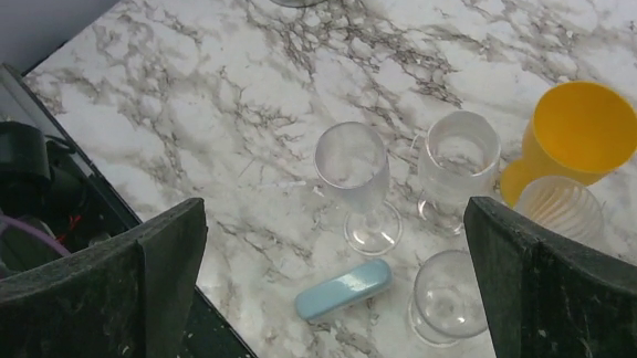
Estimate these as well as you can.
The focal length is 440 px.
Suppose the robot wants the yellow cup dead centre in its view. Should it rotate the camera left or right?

right

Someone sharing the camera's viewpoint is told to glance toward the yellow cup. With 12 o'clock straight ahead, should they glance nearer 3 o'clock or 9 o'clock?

3 o'clock

